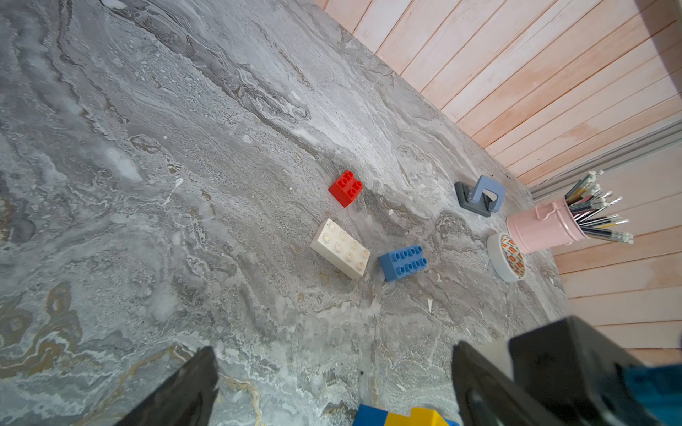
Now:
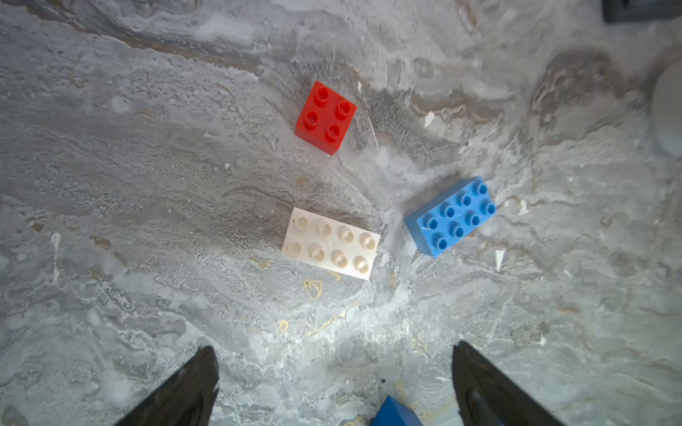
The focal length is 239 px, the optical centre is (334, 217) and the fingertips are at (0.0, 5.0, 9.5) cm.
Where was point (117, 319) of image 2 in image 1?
[191, 246]
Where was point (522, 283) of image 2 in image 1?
[444, 327]
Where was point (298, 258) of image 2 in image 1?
[328, 246]
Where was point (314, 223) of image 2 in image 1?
[339, 231]
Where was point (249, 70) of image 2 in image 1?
[312, 154]
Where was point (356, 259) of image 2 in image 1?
[358, 262]
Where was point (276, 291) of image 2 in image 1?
[301, 271]
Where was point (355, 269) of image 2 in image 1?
[357, 268]
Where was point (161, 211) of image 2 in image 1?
[248, 194]
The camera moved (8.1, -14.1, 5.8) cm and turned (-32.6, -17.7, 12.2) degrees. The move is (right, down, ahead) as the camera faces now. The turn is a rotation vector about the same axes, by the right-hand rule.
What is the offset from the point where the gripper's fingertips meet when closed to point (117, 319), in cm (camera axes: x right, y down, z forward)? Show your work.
Same point in image 1: (191, 246)
Lens distortion: small
Corrected for the turn = (191, 246) rotated by (32.6, 17.7, -12.2) degrees = (267, 129)
Parallax in y = 129 - 319 = -190 px
Pixels from centre = 129 - 217 = -88 px
Depth = (focal length × move down - pixels from centre × move ahead) / parallax = (239 × (-14.1) - (-88) × 5.8) / (-190) = (-3369.9 - (-510.4)) / (-190) = -2859.5 / (-190) = 15.1 cm
Right of the camera ≈ -13.8 cm
Down from the camera ≈ 6.0 cm
From the fingertips = (right, down, depth) - fingertips = (-13.8, 6.0, 15.1) - (0.0, 5.0, 9.5) = (-13.8, 1.0, 5.6) cm
Between the fingers? no
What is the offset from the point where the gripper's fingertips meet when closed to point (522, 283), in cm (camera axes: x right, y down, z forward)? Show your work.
Same point in image 1: (444, 327)
Lens distortion: small
Corrected for the turn = (444, 327) rotated by (32.6, 17.7, -12.2) degrees = (550, 153)
Parallax in y = 153 - 283 = -130 px
Pixels from centre = 153 - 217 = -64 px
Depth = (focal length × move down - pixels from centre × move ahead) / parallax = (239 × (-14.1) - (-64) × 5.8) / (-130) = (-3369.9 - (-371.2)) / (-130) = -2998.7 / (-130) = 23.1 cm
Right of the camera ≈ 18.2 cm
Down from the camera ≈ 5.9 cm
From the fingertips = (right, down, depth) - fingertips = (18.2, 5.9, 23.1) - (0.0, 5.0, 9.5) = (18.2, 0.9, 13.6) cm
Between the fingers? no
